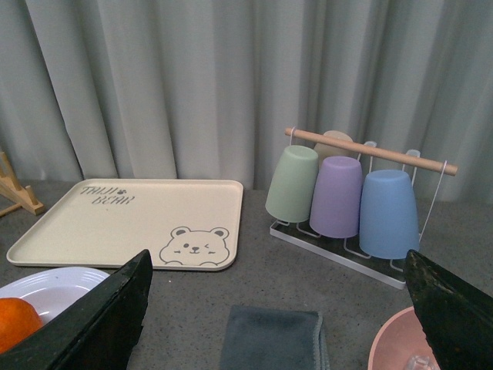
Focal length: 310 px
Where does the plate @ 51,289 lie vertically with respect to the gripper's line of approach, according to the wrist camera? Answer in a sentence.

To bring the jaws onto the plate @ 51,289 vertically in the wrist view, the gripper should travel 26.0 cm down.

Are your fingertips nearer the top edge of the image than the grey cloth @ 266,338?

Yes.

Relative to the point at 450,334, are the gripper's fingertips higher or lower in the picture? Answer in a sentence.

The gripper's fingertips are higher in the picture.

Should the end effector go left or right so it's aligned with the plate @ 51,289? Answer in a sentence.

Relative to my fingers, the plate @ 51,289 is on my left.

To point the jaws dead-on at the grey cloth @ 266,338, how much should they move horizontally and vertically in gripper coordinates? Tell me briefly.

Move 1.5 cm right and 26.7 cm down.

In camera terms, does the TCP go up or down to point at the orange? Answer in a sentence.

To face the orange head-on, the arm should shift in its camera frame down.

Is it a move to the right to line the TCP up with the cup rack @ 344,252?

yes

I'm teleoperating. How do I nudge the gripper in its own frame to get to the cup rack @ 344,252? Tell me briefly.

It's 14.8 cm right, 26.5 cm down and 29.9 cm forward.

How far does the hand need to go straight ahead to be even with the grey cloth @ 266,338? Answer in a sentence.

The forward distance from the fingertips along the approach axis to the grey cloth is 15.0 cm.

